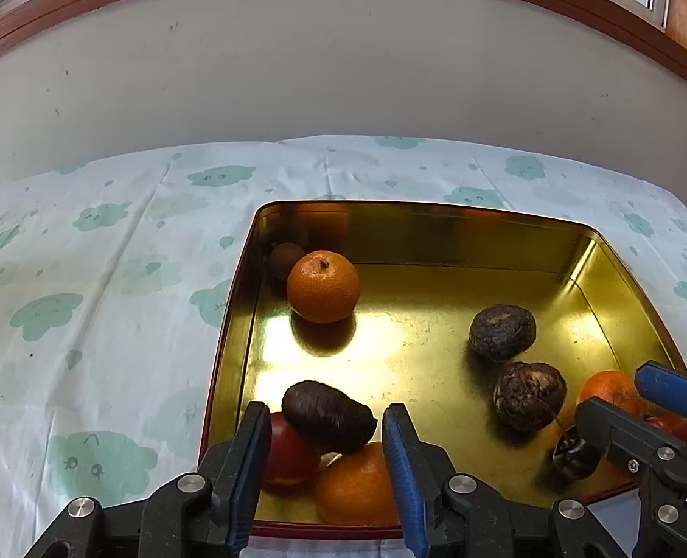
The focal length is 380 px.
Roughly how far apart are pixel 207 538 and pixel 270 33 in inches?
21.50

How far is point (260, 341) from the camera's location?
201 mm

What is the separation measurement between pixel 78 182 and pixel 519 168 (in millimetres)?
519

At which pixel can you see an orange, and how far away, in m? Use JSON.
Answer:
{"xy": [356, 484], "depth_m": 0.118}

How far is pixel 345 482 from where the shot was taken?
0.12m

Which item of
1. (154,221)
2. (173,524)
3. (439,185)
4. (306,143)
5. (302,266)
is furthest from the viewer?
(306,143)

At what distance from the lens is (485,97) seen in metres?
0.50

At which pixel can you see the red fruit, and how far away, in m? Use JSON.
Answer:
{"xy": [288, 453], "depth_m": 0.128}

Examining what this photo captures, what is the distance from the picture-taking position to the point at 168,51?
423 mm

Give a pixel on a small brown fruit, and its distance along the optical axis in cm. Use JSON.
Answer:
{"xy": [284, 258], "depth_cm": 22.4}

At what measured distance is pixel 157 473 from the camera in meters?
0.14

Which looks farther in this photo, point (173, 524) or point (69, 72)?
point (69, 72)

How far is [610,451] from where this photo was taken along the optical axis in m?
0.10

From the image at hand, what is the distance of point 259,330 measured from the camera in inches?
8.15

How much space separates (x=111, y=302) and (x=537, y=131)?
0.64 meters

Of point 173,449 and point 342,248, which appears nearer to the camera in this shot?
point 173,449

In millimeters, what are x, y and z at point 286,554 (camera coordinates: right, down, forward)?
(-22, 111, 120)

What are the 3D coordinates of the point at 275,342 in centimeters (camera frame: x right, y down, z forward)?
(-3.7, 3.5, 20.1)

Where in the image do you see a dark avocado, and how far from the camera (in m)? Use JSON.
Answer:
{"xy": [329, 416], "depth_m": 0.117}

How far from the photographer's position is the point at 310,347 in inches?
7.88

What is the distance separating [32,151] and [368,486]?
73.1 centimetres
